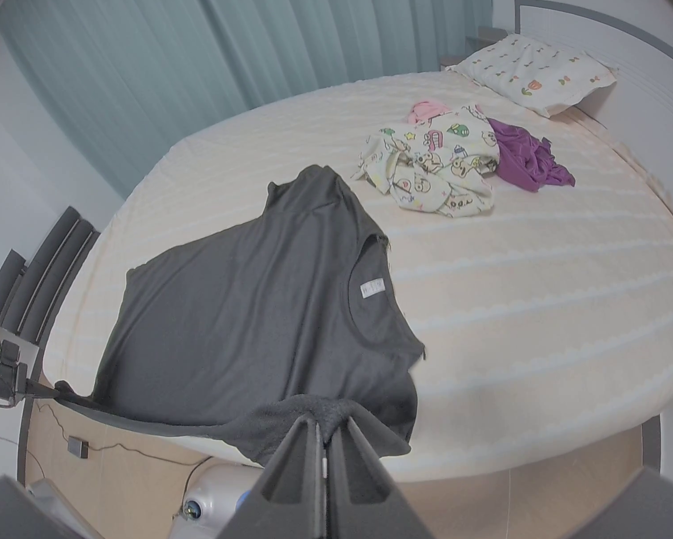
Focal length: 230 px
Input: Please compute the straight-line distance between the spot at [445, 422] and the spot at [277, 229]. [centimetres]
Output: I'd say 38.6 cm.
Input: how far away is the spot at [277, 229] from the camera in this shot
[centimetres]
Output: Around 41.2 cm.
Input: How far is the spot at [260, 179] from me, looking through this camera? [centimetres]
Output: The spot at [260, 179] sits about 55.2 cm away.
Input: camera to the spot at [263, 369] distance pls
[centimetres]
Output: The camera is 26.3 cm from the spot at [263, 369].
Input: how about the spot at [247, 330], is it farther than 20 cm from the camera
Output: Yes.
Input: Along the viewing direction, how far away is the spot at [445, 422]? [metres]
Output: 0.198 m, roughly.
